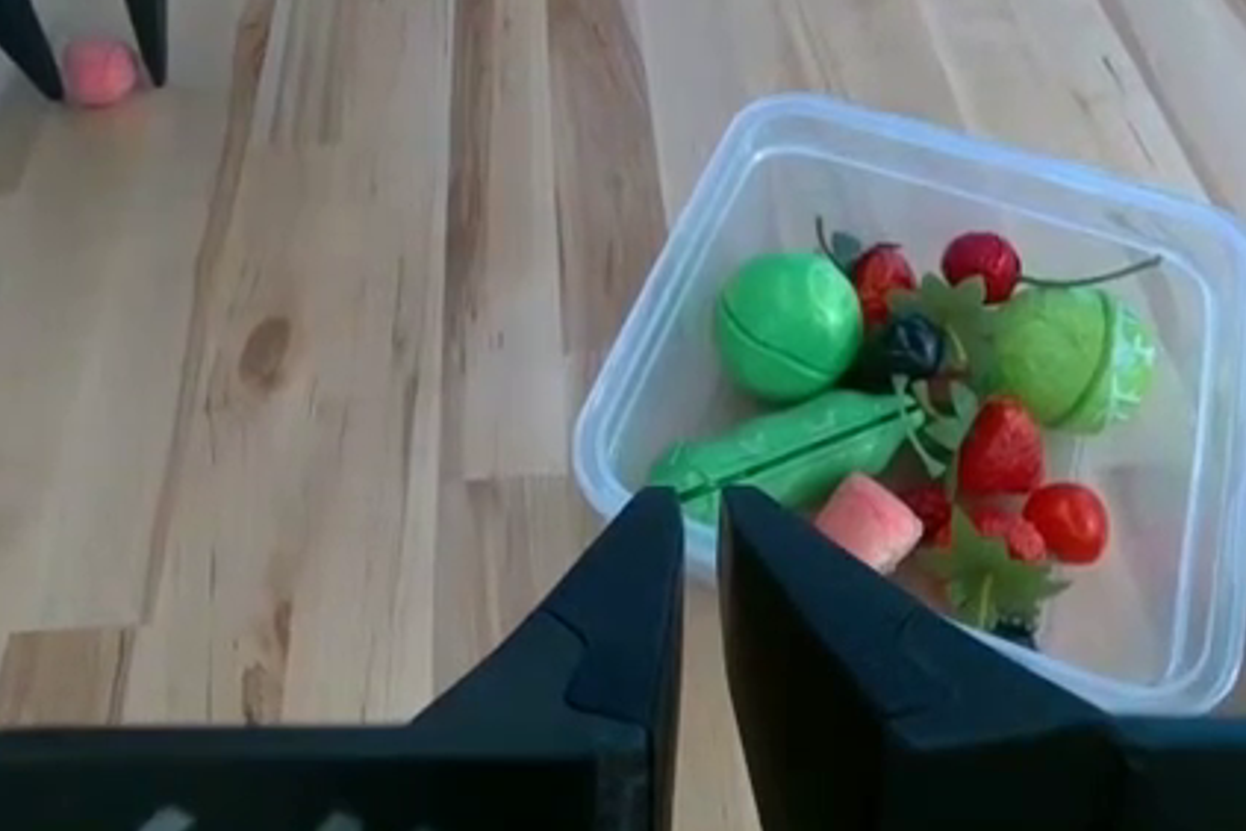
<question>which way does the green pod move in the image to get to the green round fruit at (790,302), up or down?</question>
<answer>Up</answer>
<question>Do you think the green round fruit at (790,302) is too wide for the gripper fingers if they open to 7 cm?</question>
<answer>No</answer>
